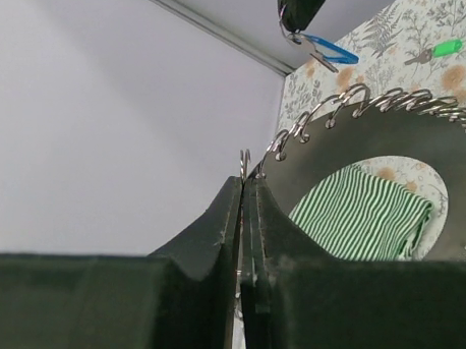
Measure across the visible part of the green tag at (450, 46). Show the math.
Actual size ≈ 4.3 cm
Edge pixels: (434, 51), (462, 44)
Size in pixels = √((462 − 434)² + (51 − 44)²) = 29 px
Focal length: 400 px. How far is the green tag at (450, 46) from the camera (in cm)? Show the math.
Distance = focal length × actual size / size in pixels = 400 × 4.3 / 29 = 59.3 cm
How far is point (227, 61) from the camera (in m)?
1.00
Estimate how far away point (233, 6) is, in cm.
93.7
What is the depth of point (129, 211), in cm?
75.6
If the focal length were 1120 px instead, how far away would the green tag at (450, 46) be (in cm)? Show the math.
Distance = focal length × actual size / size in pixels = 1120 × 4.3 / 29 = 166.1 cm
